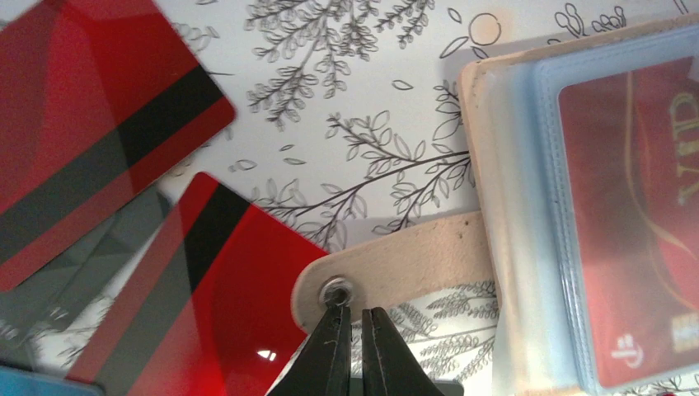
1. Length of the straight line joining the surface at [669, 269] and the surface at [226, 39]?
5.4 in.
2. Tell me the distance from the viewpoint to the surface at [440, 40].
3.9 in.
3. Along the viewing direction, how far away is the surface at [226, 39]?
3.8 in.
